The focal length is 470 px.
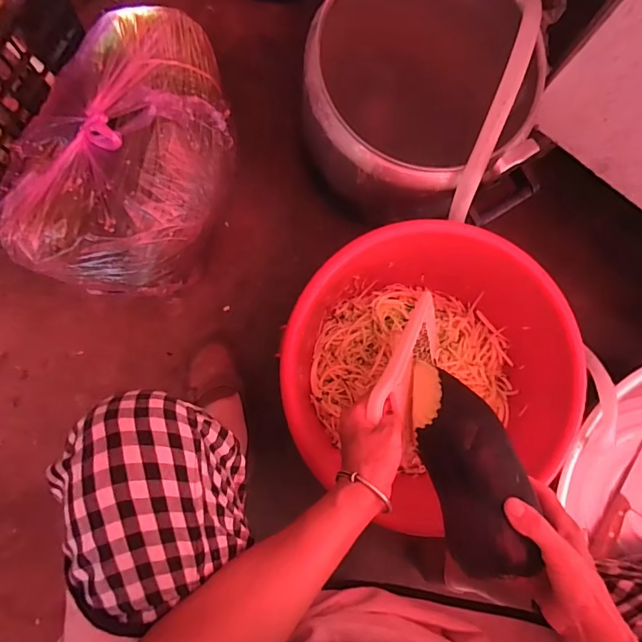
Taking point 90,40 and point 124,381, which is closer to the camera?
point 90,40

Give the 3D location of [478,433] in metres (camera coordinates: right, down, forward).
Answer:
(0.157, 0.112, 0.460)

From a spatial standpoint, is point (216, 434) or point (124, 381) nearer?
point (216, 434)

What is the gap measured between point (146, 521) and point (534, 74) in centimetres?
68.7

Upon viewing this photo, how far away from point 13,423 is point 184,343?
1.020 ft

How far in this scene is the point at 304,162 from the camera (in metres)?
0.850

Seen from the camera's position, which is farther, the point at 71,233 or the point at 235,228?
the point at 235,228

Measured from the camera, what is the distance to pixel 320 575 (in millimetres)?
386

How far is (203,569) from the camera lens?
0.351 meters

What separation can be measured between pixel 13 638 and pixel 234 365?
22.68 inches

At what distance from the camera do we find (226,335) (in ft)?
2.658

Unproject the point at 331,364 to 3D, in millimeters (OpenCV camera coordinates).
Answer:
(19, 75, 799)

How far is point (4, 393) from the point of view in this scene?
791 millimetres

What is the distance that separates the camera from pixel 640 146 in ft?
2.155

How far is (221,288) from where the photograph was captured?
2.741 feet

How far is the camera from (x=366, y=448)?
0.447 m

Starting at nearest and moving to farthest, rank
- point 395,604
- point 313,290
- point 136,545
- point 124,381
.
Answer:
point 136,545 → point 395,604 → point 313,290 → point 124,381

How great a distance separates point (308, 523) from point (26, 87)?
0.728 metres

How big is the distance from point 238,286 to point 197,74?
0.329 m

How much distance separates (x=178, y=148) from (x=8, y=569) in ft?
2.387

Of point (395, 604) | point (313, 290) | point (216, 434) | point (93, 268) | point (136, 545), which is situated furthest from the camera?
point (93, 268)

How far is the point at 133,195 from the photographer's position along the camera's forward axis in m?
0.638

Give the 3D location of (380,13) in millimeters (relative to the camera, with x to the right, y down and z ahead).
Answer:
(91, -460, 718)
